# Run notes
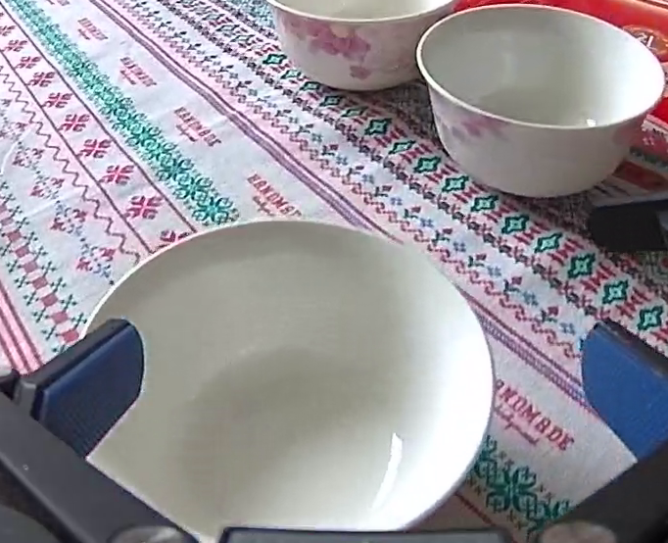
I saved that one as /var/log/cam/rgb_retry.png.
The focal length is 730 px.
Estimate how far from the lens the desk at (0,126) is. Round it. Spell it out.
Thirty-six centimetres.
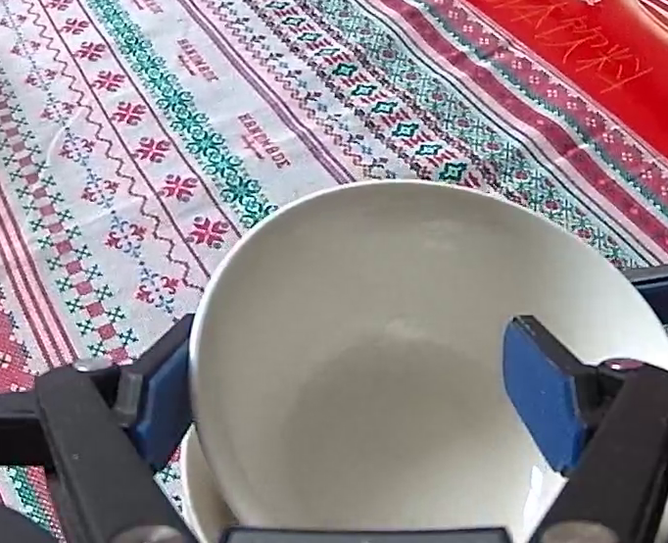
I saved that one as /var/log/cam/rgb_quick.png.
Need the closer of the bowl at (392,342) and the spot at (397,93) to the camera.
The bowl at (392,342).
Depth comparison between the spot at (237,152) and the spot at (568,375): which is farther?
The spot at (237,152).
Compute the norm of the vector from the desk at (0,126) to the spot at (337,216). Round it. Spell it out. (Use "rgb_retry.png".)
Nineteen centimetres.
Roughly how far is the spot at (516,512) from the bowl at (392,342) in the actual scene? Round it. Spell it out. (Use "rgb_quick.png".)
Five centimetres.
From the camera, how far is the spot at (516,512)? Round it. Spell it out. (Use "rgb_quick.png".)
Sixteen centimetres.
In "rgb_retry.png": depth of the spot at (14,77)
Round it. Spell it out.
Thirty-nine centimetres.
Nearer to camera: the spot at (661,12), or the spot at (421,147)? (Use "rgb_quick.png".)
The spot at (421,147).
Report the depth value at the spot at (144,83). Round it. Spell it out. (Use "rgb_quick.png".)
Thirty-five centimetres.
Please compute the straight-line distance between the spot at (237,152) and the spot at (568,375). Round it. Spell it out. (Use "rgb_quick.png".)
Twenty-four centimetres.
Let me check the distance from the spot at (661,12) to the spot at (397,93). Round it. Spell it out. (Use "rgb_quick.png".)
Twenty-seven centimetres.
